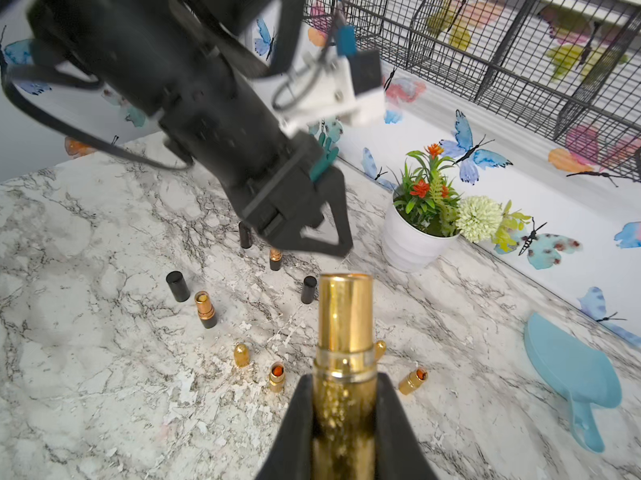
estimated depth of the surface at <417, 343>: 41 cm
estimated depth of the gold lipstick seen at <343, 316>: 8 cm
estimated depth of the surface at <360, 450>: 7 cm
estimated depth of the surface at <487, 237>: 37 cm
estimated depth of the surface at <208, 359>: 35 cm
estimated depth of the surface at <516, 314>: 47 cm
